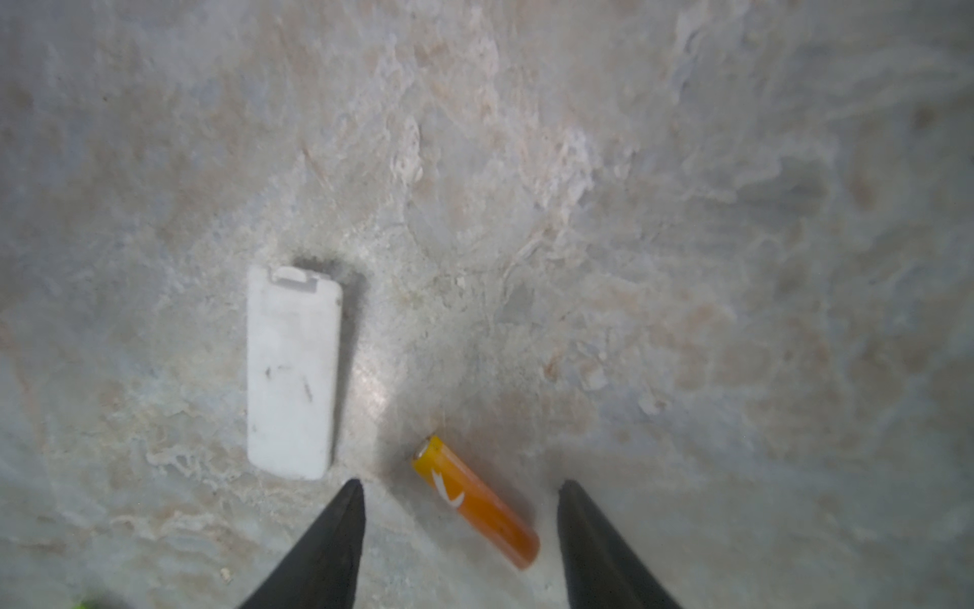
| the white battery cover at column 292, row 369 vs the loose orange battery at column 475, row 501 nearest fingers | loose orange battery |
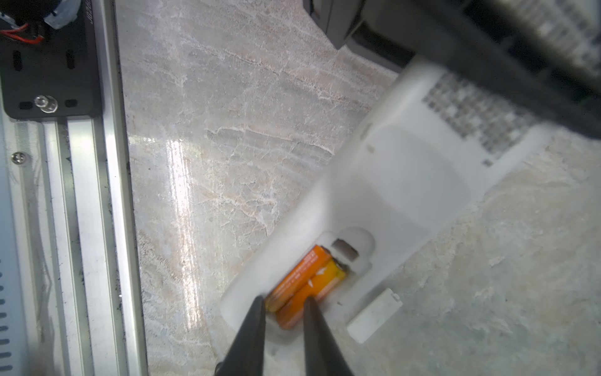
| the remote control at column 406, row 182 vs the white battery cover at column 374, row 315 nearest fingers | remote control |
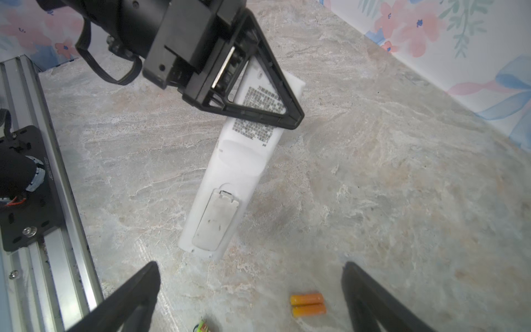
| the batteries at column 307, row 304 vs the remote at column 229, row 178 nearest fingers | remote |
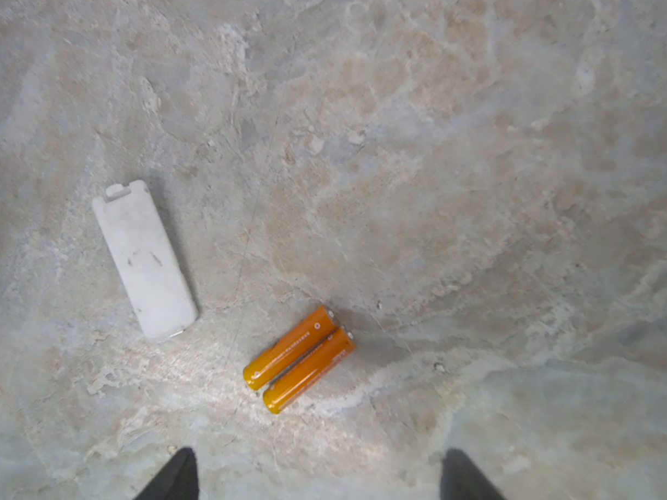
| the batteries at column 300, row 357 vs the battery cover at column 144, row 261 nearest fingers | batteries |
